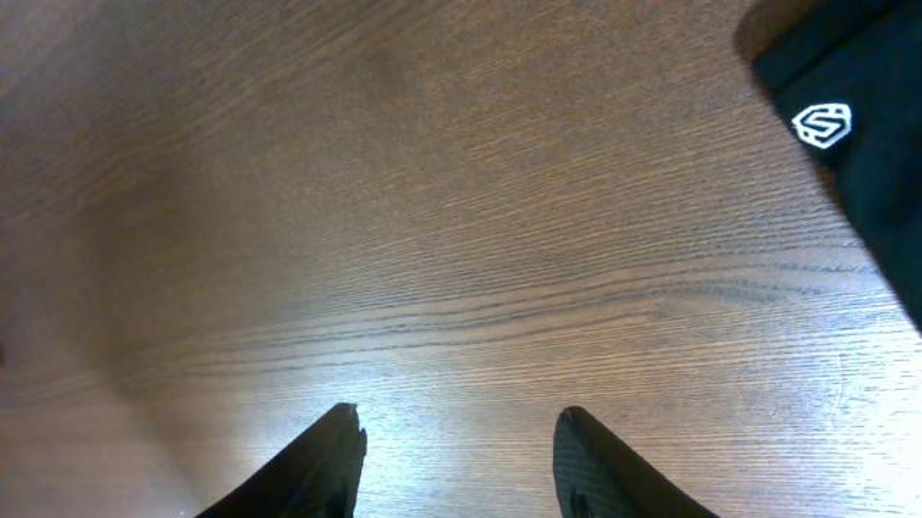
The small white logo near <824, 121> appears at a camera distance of 16.6 cm.
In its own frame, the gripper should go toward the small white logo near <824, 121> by 13.2 cm to the right and 4.7 cm up.
